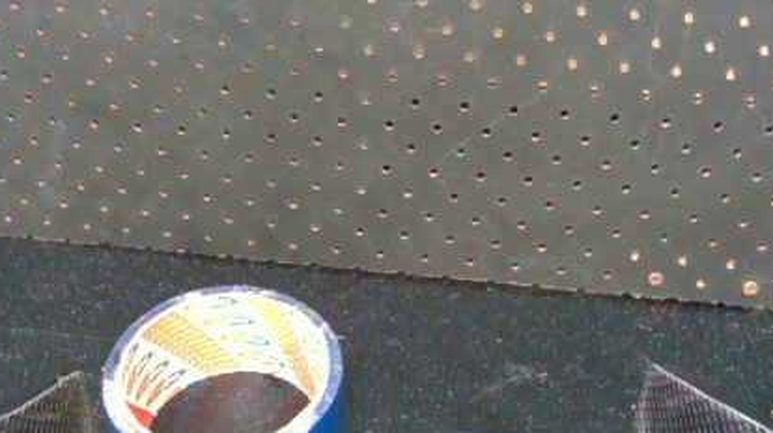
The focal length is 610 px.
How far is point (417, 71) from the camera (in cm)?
31.2
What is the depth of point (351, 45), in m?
0.311
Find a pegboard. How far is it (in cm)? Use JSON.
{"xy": [568, 71], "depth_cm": 30.2}
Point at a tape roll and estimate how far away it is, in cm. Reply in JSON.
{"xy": [224, 329], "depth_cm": 27.8}
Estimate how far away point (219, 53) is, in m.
0.323
